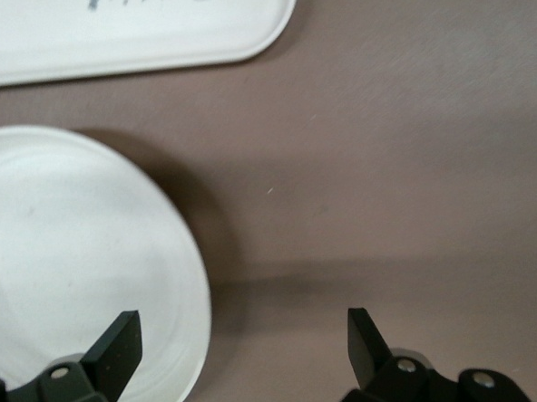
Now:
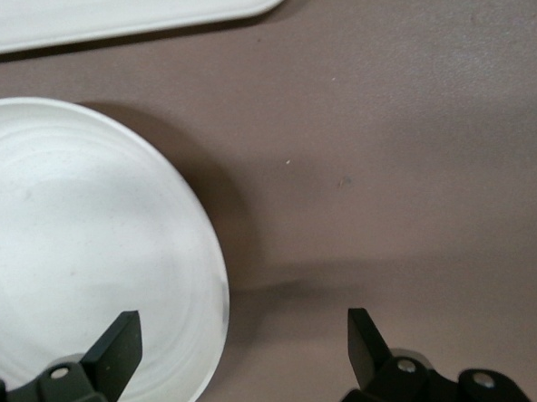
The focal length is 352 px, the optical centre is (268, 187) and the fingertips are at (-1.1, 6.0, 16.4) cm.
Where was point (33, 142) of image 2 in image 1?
[37, 163]
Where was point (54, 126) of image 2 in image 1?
[57, 150]
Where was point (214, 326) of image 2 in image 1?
[200, 326]
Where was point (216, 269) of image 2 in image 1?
[200, 275]
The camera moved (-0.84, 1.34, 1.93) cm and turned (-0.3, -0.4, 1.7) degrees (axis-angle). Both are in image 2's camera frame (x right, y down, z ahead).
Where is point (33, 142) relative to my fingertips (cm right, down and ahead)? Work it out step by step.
Same point in image 1: (37, 163)
Lens distortion: small
Corrected for the turn = (37, 163) rotated by (0.3, 0.4, -1.7) degrees = (40, 168)
Disparity in y = 168 - 142 = 26 px
Pixels from centre = 168 - 187 = -19 px
Depth = (focal length * move down - pixels from centre * move ahead) / disparity = (352 * 1.34 - (-19) * 1.93) / 26 = (471.68 - (-36.67)) / 26 = 508.35 / 26 = 19.6 cm
Right of the camera = (x - centre x) * depth / focal length = (33 - 268) * 19.6 / 352 = -13.1 cm
Down from the camera = (y - centre y) * depth / focal length = (142 - 187) * 19.6 / 352 = -2.5 cm
Offset = (right, down, depth) - fingertips = (-13.1, -2.5, 19.6) - (-1.1, 6.0, 16.4) = (-12.0, -8.5, 3.2) cm
Between the fingers? no
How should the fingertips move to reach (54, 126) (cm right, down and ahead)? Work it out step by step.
Same point in image 1: (57, 150)
Lens distortion: small
Corrected for the turn = (57, 150) rotated by (0.3, 0.4, -1.7) degrees = (59, 155)
Disparity in y = 155 - 126 = 29 px
Pixels from centre = 155 - 187 = -32 px
Depth = (focal length * move down - pixels from centre * move ahead) / disparity = (352 * 1.34 - (-32) * 1.93) / 29 = (471.68 - (-61.76)) / 29 = 533.44 / 29 = 18.4 cm
Right of the camera: about -11.3 cm
Down from the camera: about -3.3 cm
Offset = (right, down, depth) - fingertips = (-11.3, -3.3, 18.4) - (-1.1, 6.0, 16.4) = (-10.2, -9.3, 2.0) cm
Between the fingers? no
